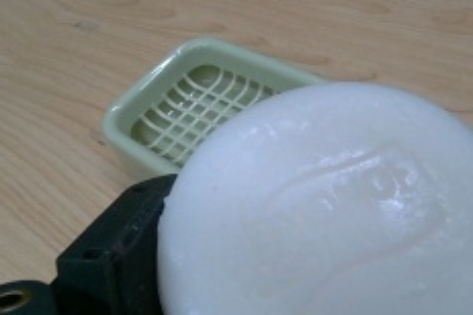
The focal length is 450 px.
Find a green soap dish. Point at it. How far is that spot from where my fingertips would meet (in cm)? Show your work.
Where the fingertips would meet: at (331, 213), depth ≈ 11.2 cm
Green soap dish: at (213, 78), depth ≈ 26.3 cm
Ahead = object depth - fingertip depth = 26.3 - 11.2 = 15.1 cm
Right of the fingertips ≈ -5.7 cm
Down from the fingertips ≈ -7.1 cm
Straight-line distance = √(ahead² + right² + down²) = √(15.1² + (-5.7)² + (-7.1)²) = 17.6 cm
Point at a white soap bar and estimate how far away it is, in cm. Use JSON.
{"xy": [347, 252], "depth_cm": 7.0}
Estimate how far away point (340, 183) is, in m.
0.075
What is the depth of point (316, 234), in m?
0.071
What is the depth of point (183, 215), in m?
0.077
